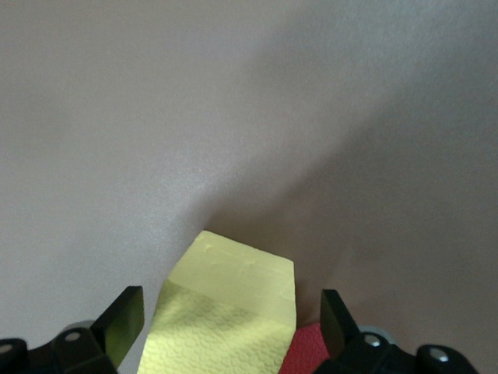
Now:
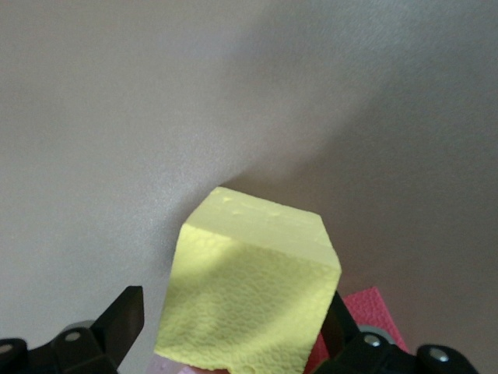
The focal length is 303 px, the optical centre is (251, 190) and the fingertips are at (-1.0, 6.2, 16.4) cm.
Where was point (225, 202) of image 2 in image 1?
[206, 250]
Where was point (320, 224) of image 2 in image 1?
[291, 272]
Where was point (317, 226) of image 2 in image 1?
[287, 275]
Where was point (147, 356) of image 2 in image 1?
out of view
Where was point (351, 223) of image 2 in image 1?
[321, 268]
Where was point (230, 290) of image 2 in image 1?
[201, 337]
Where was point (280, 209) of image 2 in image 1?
[256, 256]
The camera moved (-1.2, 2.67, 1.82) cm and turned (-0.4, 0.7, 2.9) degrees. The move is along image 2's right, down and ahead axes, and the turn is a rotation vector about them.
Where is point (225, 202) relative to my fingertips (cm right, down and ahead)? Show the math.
Same point in image 1: (206, 250)
Lens distortion: small
Corrected for the turn = (206, 250) rotated by (0.4, -0.7, -2.9) degrees = (205, 250)
Disparity in y = 250 - 202 = 48 px
Pixels from centre = 250 - 190 = 60 px
Depth = (focal length · move down - pixels from centre · move ahead) / disparity = (303 · 2.67 - 60 · 1.82) / 48 = (809.01 - 109.2) / 48 = 699.81 / 48 = 14.6 cm
Right of the camera = (x - centre x) · depth / focal length = (225 - 251) · 14.6 / 303 = -1.3 cm
Down from the camera = (y - centre y) · depth / focal length = (202 - 190) · 14.6 / 303 = 0.6 cm
Offset = (right, down, depth) - fingertips = (-1.3, 0.6, 14.6) - (-1.0, 6.2, 16.4) = (-0.3, -5.6, -1.8) cm
Between the fingers? no
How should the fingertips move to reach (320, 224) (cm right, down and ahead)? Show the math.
Same point in image 1: (291, 272)
Lens distortion: small
Corrected for the turn = (291, 272) rotated by (0.4, -0.7, -2.9) degrees = (291, 268)
Disparity in y = 268 - 224 = 44 px
Pixels from centre = 268 - 190 = 78 px
Depth = (focal length · move down - pixels from centre · move ahead) / disparity = (303 · 2.67 - 78 · 1.82) / 44 = (809.01 - 141.96) / 44 = 667.05 / 44 = 15.2 cm
Right of the camera = (x - centre x) · depth / focal length = (320 - 251) · 15.2 / 303 = 3.5 cm
Down from the camera = (y - centre y) · depth / focal length = (224 - 190) · 15.2 / 303 = 1.7 cm
Offset = (right, down, depth) - fingertips = (3.5, 1.7, 15.2) - (-1.0, 6.2, 16.4) = (4.5, -4.5, -1.2) cm
Between the fingers? no
